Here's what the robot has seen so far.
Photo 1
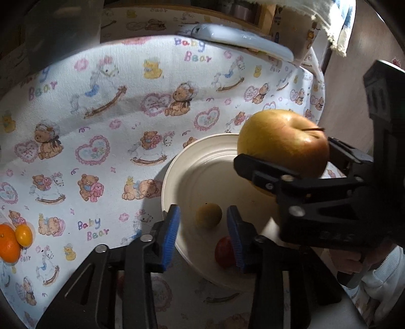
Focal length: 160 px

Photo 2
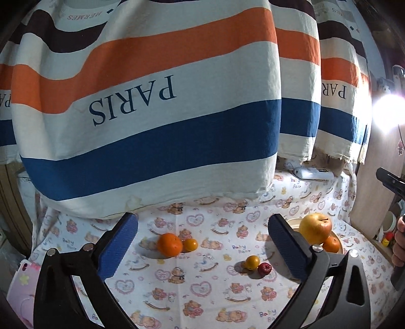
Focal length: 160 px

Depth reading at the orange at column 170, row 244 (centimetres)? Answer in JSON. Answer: {"result_cm": 26.1}
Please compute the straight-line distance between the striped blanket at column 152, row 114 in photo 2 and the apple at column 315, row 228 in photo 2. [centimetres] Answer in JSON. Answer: {"result_cm": 38.5}
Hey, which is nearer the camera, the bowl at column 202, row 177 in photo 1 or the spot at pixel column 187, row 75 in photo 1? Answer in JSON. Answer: {"result": "spot at pixel column 187, row 75 in photo 1"}
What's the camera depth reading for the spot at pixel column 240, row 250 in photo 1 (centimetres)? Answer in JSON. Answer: {"result_cm": 7.2}
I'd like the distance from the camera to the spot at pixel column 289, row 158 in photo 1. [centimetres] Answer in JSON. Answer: {"result_cm": 9.7}
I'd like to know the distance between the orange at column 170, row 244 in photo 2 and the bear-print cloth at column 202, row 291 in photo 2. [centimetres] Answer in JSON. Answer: {"result_cm": 10.7}
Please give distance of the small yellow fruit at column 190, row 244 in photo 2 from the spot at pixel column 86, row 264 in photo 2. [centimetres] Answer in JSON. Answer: {"result_cm": 26.5}
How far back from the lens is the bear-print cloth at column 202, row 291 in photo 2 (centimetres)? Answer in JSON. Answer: {"result_cm": 20.2}
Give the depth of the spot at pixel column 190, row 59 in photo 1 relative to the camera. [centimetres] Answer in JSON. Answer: {"result_cm": 11.2}
